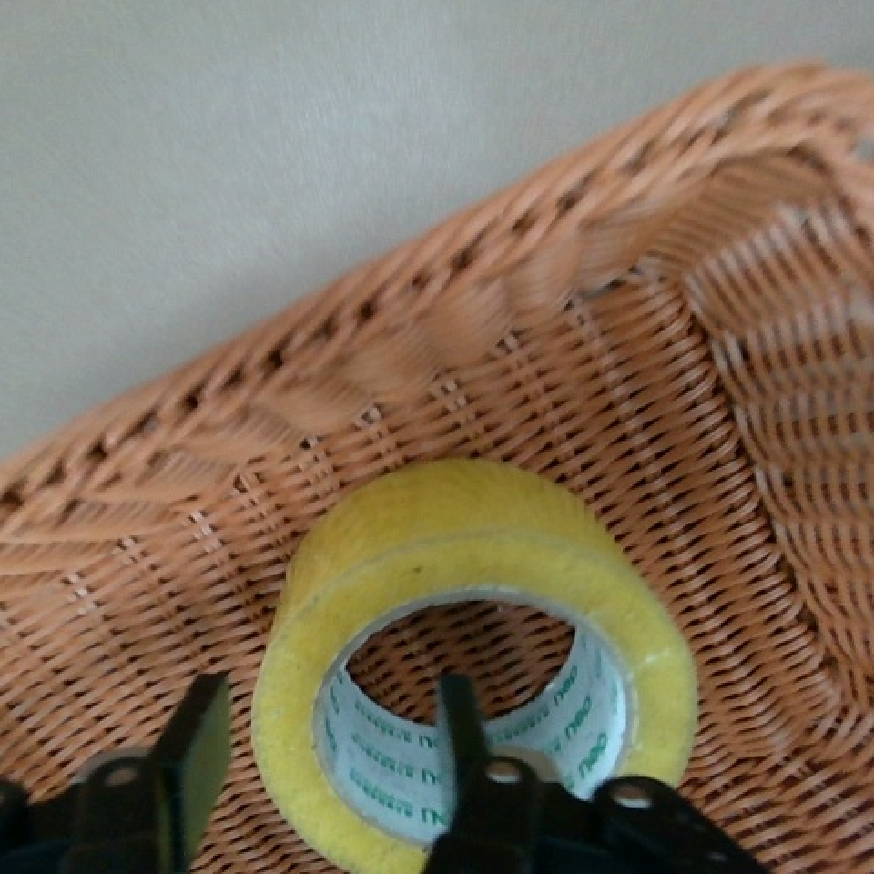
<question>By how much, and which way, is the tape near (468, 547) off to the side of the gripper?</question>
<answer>Right by 3.1 cm.</answer>
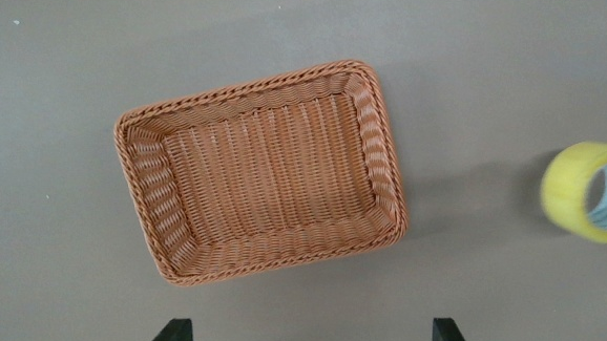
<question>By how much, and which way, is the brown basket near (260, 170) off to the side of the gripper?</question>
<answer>Left by 10.2 cm.</answer>
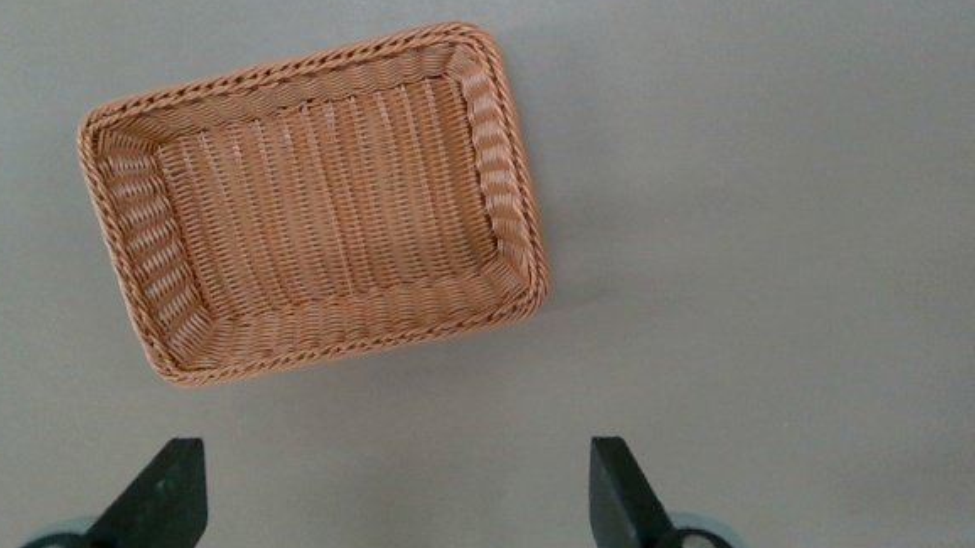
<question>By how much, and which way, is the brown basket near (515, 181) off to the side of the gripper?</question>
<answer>Right by 6.9 cm.</answer>
